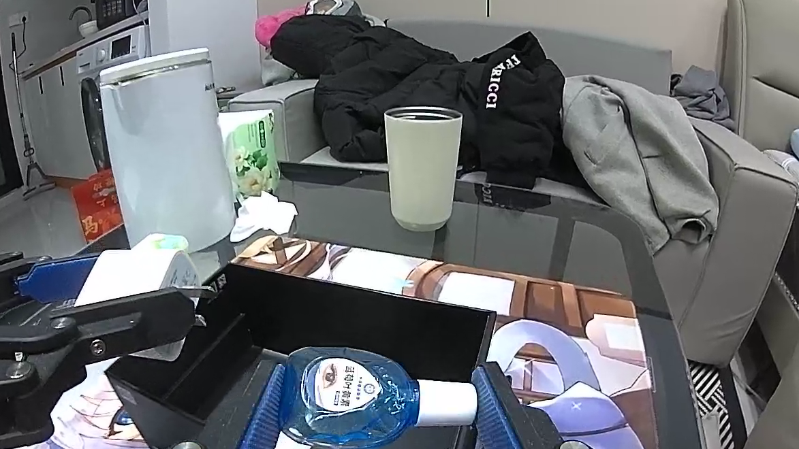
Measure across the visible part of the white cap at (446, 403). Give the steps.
True size ~ 1.3 cm
Edges: (446, 426), (448, 381)
Size in pixels = sqrt((448 - 446)**2 + (426 - 381)**2) = 45 px
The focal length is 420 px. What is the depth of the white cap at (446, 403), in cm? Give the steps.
Depth = focal length * true size / size in pixels = 420 * 1.3 / 45 = 12.1 cm
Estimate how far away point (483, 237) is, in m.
0.46
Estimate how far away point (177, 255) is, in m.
0.15
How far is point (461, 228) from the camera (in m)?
0.47
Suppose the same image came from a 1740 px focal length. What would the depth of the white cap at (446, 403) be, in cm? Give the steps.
Depth = focal length * true size / size in pixels = 1740 * 1.3 / 45 = 50.3 cm
